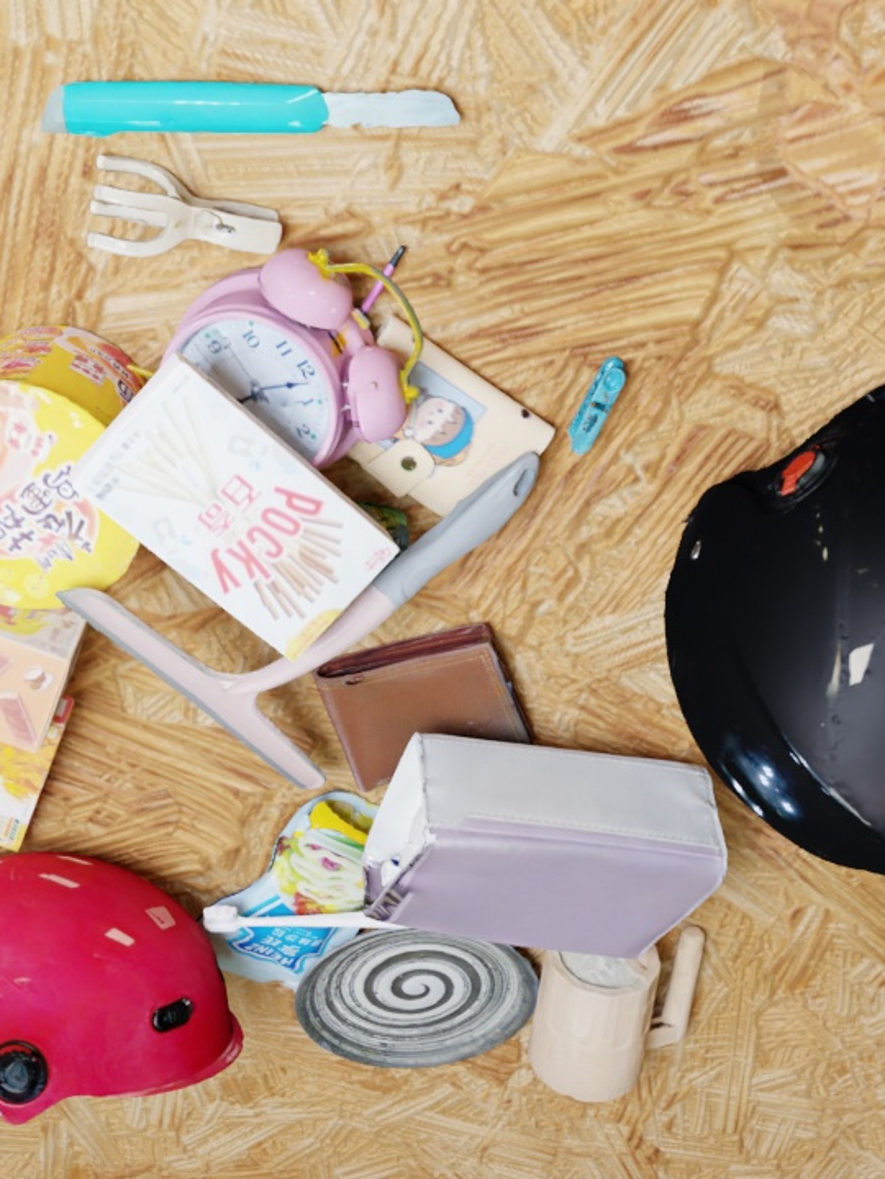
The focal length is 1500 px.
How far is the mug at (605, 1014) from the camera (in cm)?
106.5
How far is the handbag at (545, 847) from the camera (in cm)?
95.4
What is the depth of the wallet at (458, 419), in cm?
85.0
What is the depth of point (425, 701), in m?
0.942
